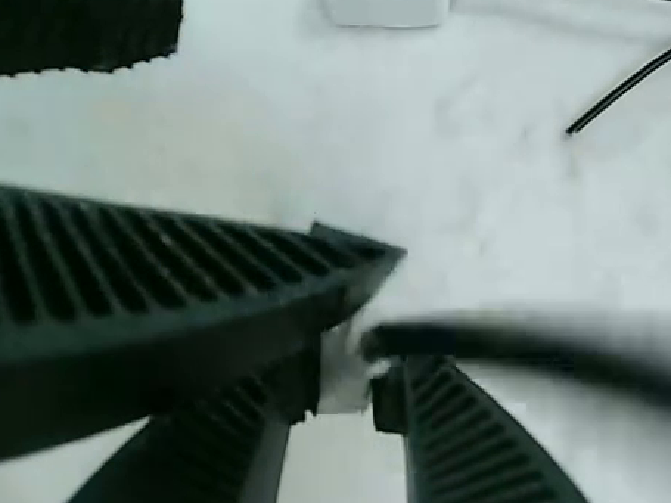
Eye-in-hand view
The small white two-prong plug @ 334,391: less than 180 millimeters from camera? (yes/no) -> yes
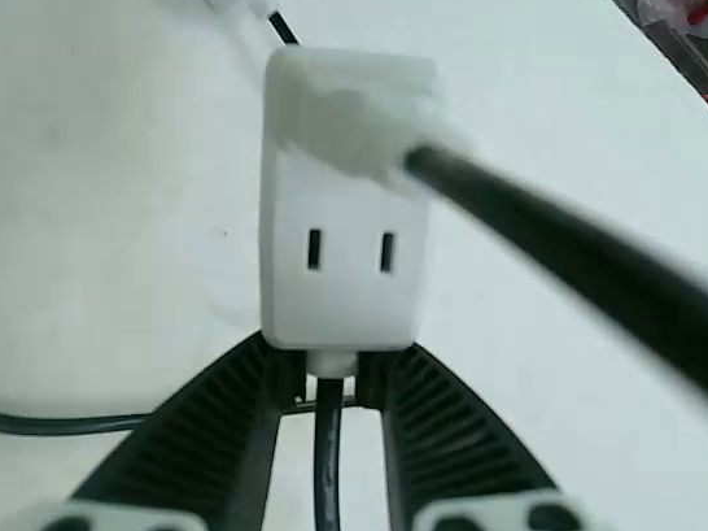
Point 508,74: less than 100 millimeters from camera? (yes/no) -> no
